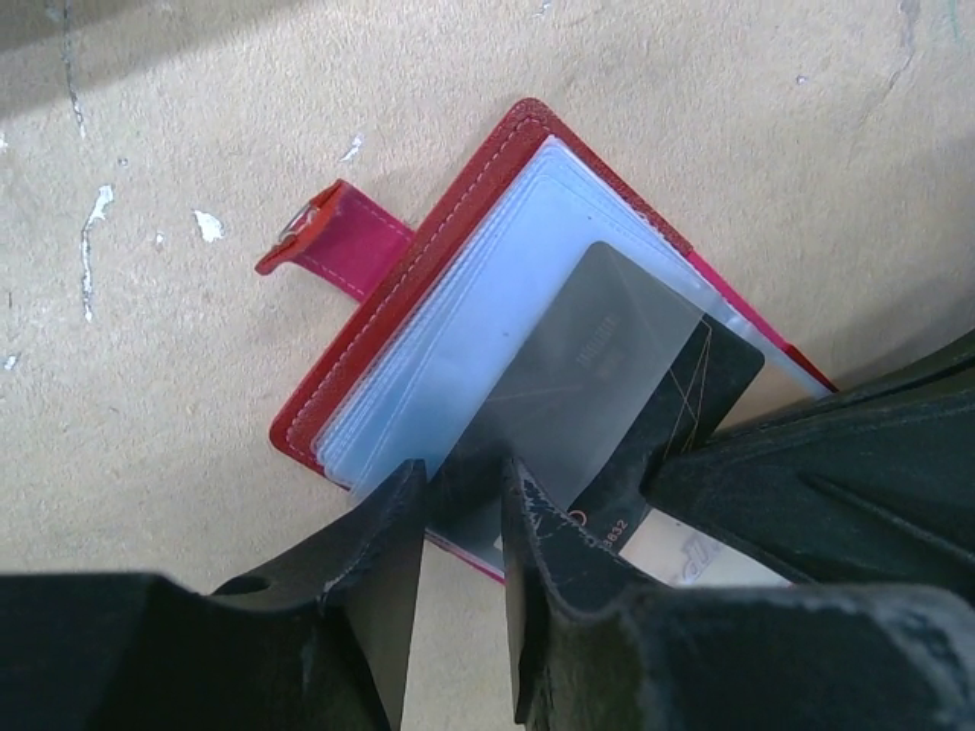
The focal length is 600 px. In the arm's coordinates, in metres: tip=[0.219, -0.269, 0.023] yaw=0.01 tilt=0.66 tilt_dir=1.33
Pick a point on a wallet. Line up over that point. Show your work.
Wallet: pixel (543, 323)
Going straight down, the gripper lands at: (461, 468)
Gap right in the picture: about 0.020 m
Gap up in the picture: about 0.036 m
Picture right, in the arm's axes = (cos(yaw), sin(yaw)) = (cos(0.01), sin(0.01)) = (1.000, 0.010)
Picture up, in the arm's axes = (-sin(yaw), cos(yaw)) = (-0.010, 1.000)
Move = gap right * picture right + gap up * picture up = 0.020 * (1.000, 0.010) + 0.036 * (-0.010, 1.000) = (0.020, 0.036) m
Target = tip + move = (0.219, -0.269) + (0.020, 0.036) = (0.239, -0.233) m
Distance to move = sqrt(0.020^2 + 0.036^2) = 0.041 m
Already lined up (within 0.02 m)? 0.041 >= 0.02, so no
